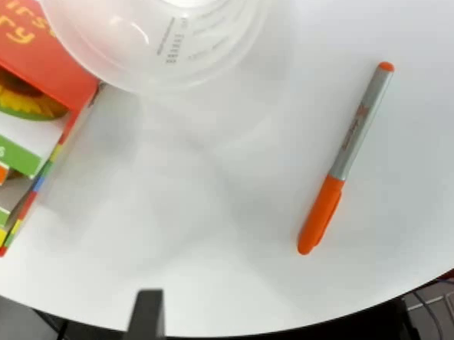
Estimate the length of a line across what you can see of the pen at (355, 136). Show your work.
True span ≈ 13.7 cm
Edges: (302, 253), (390, 63)
Span in pixels = √((390 − 302)² + (253 − 63)²) = 209 px
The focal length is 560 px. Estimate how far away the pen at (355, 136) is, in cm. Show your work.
Depth = focal length × true span ÷ span in pixels = 560 × 13.7 ÷ 209 = 36.7 cm
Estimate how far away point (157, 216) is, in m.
0.404
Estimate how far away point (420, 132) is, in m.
0.354
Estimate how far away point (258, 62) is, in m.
0.338
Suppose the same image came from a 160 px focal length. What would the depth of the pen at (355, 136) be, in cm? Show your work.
Depth = focal length × true span ÷ span in pixels = 160 × 13.7 ÷ 209 = 10.5 cm
